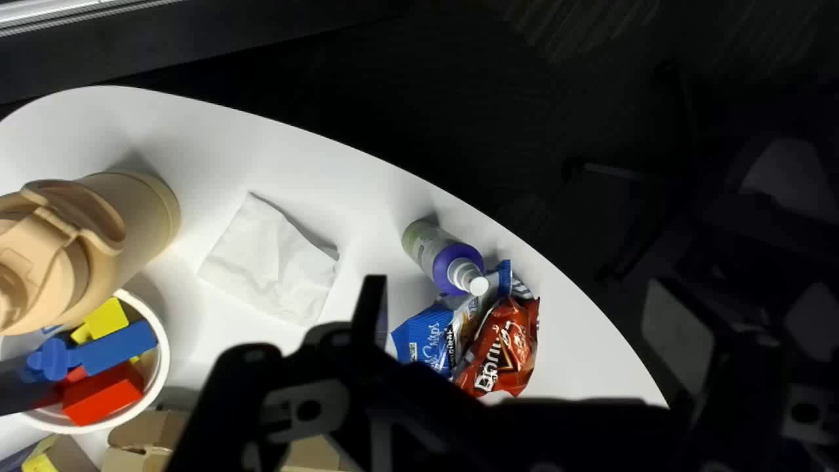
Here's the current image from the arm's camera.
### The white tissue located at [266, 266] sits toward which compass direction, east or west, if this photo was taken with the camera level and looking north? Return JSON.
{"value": "west"}

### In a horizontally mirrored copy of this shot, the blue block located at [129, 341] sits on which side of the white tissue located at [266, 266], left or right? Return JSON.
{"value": "right"}

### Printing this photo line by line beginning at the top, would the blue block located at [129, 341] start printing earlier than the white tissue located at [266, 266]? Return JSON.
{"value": "no"}

